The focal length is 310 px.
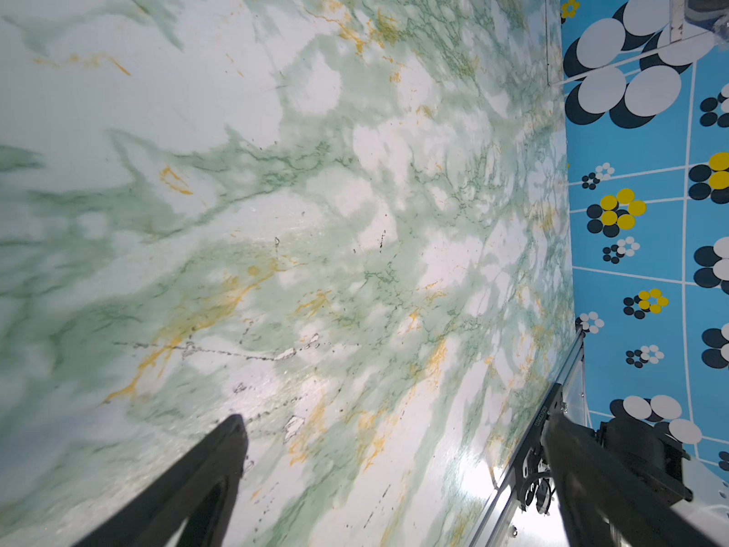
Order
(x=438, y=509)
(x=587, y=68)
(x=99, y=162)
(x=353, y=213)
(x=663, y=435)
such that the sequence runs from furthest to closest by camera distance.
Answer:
1. (x=587, y=68)
2. (x=663, y=435)
3. (x=438, y=509)
4. (x=353, y=213)
5. (x=99, y=162)

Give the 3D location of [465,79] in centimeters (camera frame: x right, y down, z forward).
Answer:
(9.6, -17.2, 27.2)

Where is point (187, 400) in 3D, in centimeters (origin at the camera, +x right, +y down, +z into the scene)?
(-6.9, 4.7, 13.3)

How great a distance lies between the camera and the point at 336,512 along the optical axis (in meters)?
0.19

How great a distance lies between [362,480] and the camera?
0.658 ft

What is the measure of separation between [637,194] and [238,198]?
2.322 feet

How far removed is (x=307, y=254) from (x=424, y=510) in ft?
0.70

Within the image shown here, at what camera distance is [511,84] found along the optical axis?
35.2cm

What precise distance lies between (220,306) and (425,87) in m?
0.21

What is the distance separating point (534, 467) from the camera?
1.298 ft

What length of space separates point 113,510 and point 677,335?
80.8 cm

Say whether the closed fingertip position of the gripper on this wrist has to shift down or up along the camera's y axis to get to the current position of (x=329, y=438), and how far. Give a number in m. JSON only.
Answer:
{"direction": "down", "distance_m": 0.042}

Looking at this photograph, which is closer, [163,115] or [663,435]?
[163,115]

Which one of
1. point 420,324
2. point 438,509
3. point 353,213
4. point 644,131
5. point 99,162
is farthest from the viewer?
point 644,131

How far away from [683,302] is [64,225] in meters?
0.81

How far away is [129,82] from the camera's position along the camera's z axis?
114 mm

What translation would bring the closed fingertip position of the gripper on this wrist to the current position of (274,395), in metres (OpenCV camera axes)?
(-0.052, 0.010, 0.061)

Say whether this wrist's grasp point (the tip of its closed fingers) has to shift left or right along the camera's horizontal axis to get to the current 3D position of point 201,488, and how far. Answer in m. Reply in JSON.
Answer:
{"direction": "left", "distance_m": 0.049}

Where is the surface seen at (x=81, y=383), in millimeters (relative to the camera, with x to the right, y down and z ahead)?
(-91, 33, 112)

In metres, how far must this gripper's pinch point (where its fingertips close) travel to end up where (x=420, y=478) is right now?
0.18

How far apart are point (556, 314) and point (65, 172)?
1.962 ft

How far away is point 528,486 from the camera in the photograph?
0.39 metres

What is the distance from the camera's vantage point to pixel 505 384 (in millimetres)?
357

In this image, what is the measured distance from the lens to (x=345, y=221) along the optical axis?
0.18m

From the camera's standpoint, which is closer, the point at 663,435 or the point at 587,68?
the point at 663,435

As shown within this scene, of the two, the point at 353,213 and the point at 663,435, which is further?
the point at 663,435

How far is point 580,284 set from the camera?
0.64m
